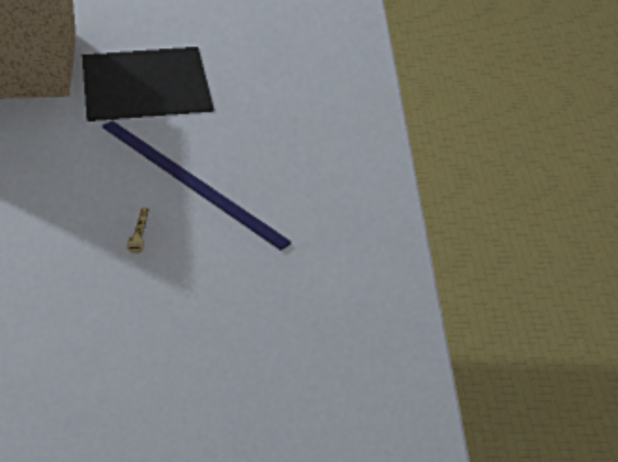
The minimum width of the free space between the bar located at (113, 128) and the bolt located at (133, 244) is 4.3 centimetres.
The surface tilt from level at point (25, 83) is 90 degrees.
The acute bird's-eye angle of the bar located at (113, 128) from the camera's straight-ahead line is 48 degrees.
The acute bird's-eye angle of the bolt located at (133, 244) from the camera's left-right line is 87 degrees.
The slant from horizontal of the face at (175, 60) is 0 degrees.
